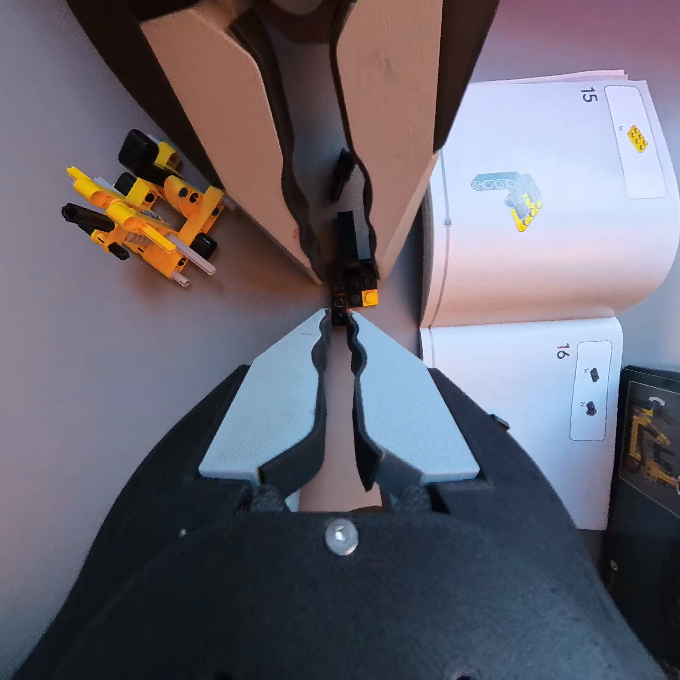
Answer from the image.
Need depth of point (x=662, y=311) from the camera. (in millimetres) Maybe 148 millimetres.
Which is nearer to the camera, would you say: point (x=172, y=26) or point (x=579, y=85)? Pretty sure it's point (x=172, y=26).
I want to know how far the open instruction booklet @ (x=551, y=257) is from the camera. (in millimetres) About 122 millimetres.
